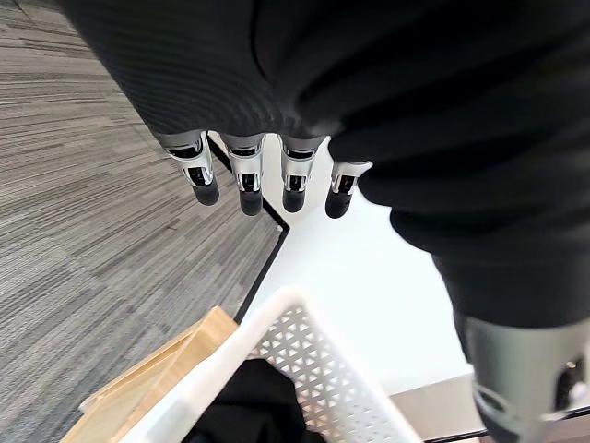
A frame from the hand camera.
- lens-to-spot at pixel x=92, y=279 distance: 25.2 in
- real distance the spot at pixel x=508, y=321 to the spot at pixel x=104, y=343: 28.9 in
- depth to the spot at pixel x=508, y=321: 2.8 in
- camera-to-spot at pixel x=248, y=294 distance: 37.5 in
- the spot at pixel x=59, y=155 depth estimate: 28.7 in
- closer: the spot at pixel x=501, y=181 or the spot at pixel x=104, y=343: the spot at pixel x=501, y=181
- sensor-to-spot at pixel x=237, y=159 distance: 6.1 in
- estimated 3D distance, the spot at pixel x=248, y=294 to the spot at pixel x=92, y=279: 17.5 in
